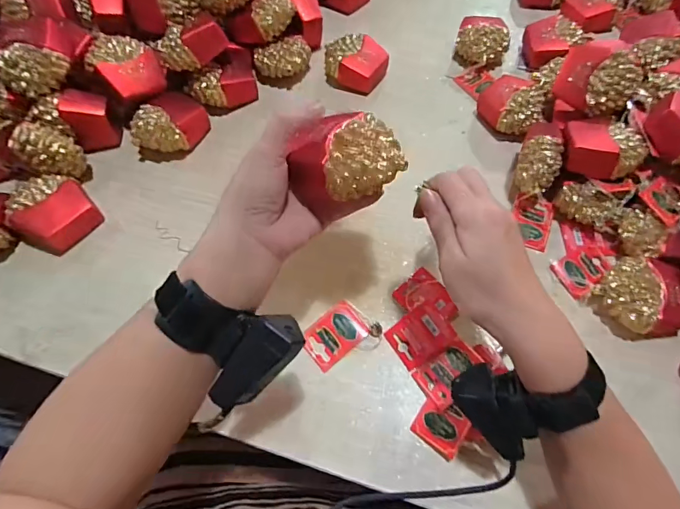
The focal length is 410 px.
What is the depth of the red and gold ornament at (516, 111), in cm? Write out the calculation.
Edges: (476, 107), (546, 107)
True span ≈ 9.1 cm
Apparent span = 546 − 476 = 70 px
Distance = focal length × true span / apparent span = 410 × 9.1 / 70 = 53.3 cm
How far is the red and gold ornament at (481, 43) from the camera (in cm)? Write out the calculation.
Edges: (455, 43), (509, 43)
True span ≈ 7.8 cm
Apparent span = 509 − 455 = 54 px
Distance = focal length × true span / apparent span = 410 × 7.8 / 54 = 59.2 cm
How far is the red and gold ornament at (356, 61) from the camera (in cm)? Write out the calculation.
Edges: (324, 64), (388, 64)
True span ≈ 8.8 cm
Apparent span = 388 − 324 = 64 px
Distance = focal length × true span / apparent span = 410 × 8.8 / 64 = 56.4 cm
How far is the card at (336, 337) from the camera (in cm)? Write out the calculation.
Edges: (309, 356), (360, 313)
True span ≈ 6.7 cm
Apparent span = √((360 − 309)² + (356 − 313)²) = 67 px
Distance = focal length × true span / apparent span = 410 × 6.7 / 67 = 41.0 cm
